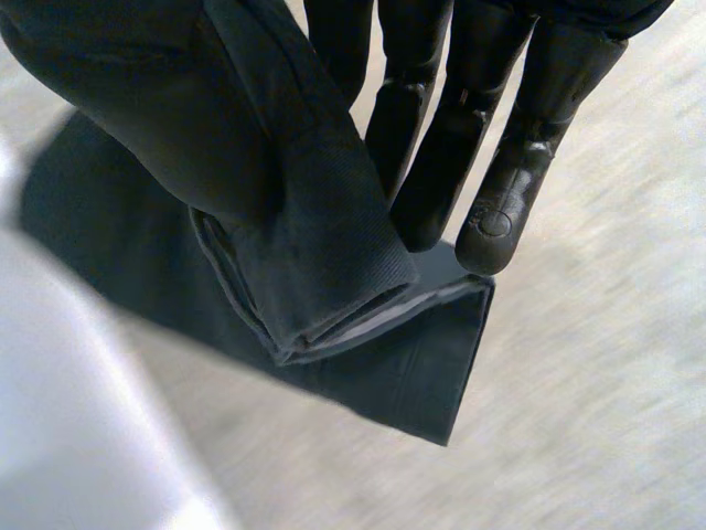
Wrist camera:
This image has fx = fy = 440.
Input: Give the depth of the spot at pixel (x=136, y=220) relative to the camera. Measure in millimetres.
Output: 607 mm
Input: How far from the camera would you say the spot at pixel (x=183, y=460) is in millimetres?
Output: 565 mm
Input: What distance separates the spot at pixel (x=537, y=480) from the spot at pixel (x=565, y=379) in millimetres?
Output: 131 mm
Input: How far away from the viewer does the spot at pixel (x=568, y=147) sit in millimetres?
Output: 599 mm
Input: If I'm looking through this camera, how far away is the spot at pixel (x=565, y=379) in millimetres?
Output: 554 mm
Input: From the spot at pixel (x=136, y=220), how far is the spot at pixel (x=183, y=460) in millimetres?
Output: 332 mm
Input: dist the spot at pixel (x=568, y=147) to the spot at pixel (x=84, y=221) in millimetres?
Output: 686 mm
